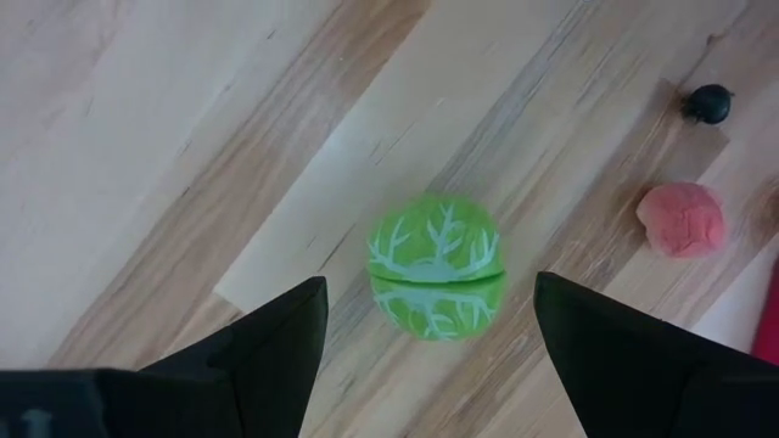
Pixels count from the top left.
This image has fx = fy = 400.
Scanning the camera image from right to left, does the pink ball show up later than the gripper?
no
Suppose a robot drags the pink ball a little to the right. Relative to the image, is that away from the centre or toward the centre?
away from the centre
